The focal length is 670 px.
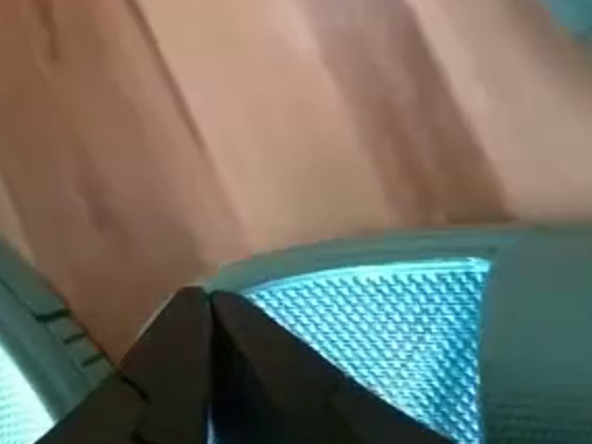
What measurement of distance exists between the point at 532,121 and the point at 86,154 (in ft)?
0.27

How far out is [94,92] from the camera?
134mm

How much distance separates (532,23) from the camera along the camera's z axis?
12.3 cm

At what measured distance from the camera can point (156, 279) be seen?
13.3 centimetres

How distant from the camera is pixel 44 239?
0.449ft

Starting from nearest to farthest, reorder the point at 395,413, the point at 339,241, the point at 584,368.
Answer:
the point at 395,413 → the point at 584,368 → the point at 339,241

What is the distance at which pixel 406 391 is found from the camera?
0.358 feet

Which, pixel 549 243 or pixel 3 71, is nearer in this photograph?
pixel 549 243

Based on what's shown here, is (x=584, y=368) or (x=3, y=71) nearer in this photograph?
(x=584, y=368)

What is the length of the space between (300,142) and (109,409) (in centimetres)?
7.5

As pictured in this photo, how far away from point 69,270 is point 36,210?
0.01 m

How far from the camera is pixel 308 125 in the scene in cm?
12.8

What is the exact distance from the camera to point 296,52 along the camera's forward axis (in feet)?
0.42

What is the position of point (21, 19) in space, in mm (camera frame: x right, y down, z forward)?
(-59, -44, 136)

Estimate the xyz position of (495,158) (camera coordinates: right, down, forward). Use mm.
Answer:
(33, -11, 124)

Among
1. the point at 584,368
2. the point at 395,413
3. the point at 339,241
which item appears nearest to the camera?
the point at 395,413

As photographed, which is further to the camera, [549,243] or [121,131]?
[121,131]

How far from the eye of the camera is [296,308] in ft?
0.36

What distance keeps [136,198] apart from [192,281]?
2.0 cm

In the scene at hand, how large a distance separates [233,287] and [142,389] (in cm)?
4.7

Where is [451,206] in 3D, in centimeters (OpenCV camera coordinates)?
(2.6, -0.3, 12.5)

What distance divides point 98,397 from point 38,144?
0.09 metres

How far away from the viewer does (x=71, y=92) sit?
5.30 inches
